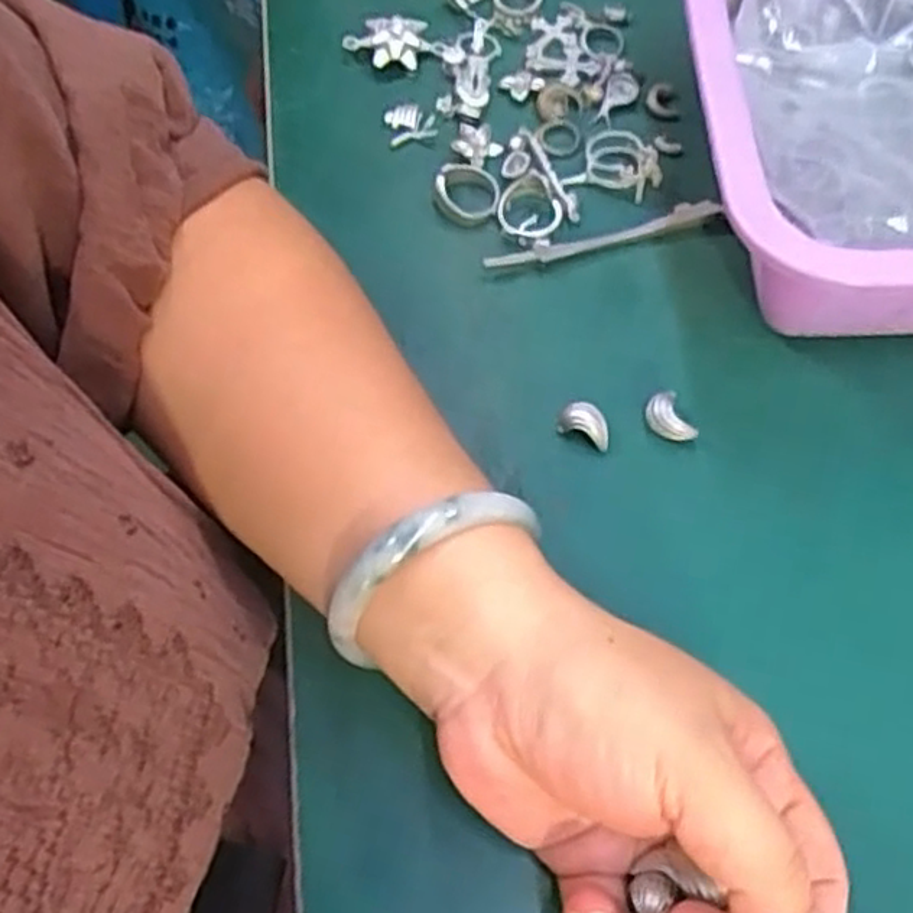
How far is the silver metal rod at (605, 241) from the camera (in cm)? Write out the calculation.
Opposite edges: (486, 269), (722, 205)
Actual span ≈ 9.7 cm
Span in pixels = √((722 - 486)² + (269 - 205)²) = 245 px
Focal length ≈ 950 px
Depth = focal length · actual span / span in pixels = 950 · 9.7 / 245 = 37.6 cm
